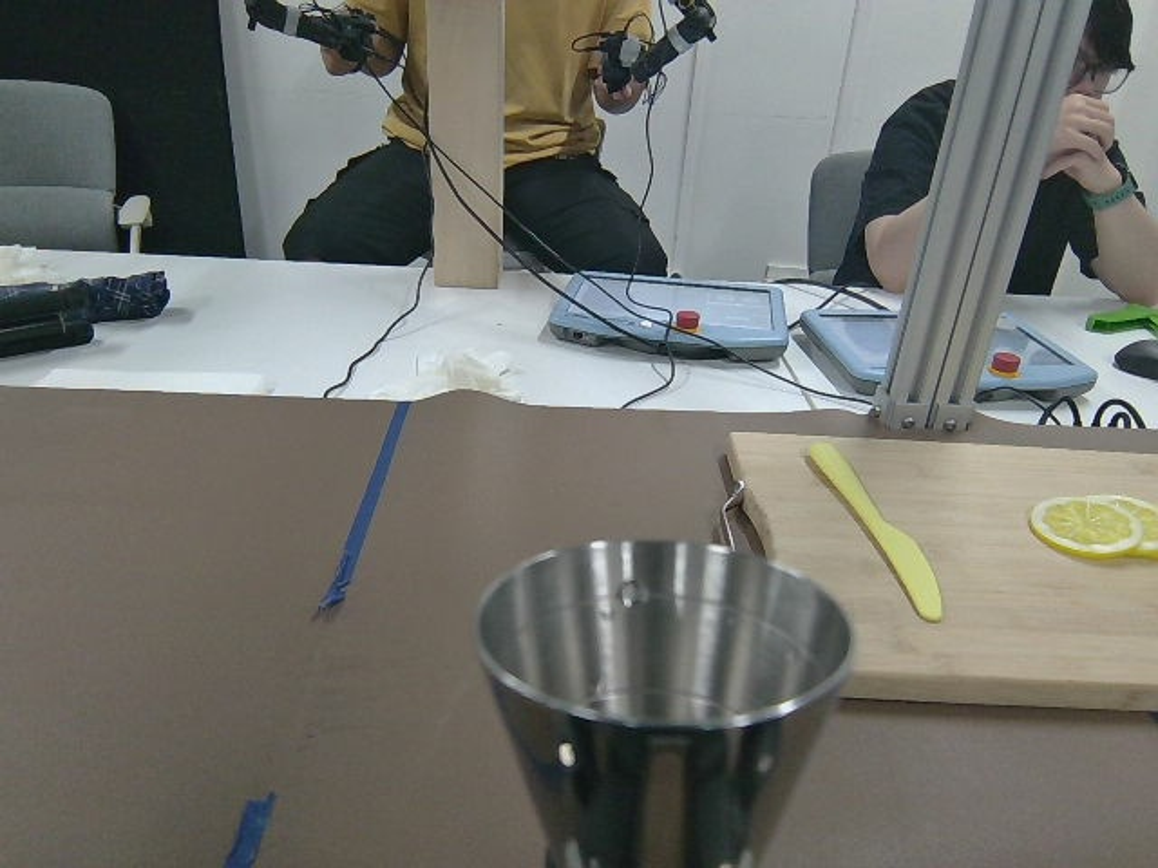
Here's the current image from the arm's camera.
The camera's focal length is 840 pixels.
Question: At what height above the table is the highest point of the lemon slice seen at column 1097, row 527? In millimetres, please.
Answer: It reaches 29 mm.

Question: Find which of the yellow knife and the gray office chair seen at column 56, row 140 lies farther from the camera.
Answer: The gray office chair is the farther one.

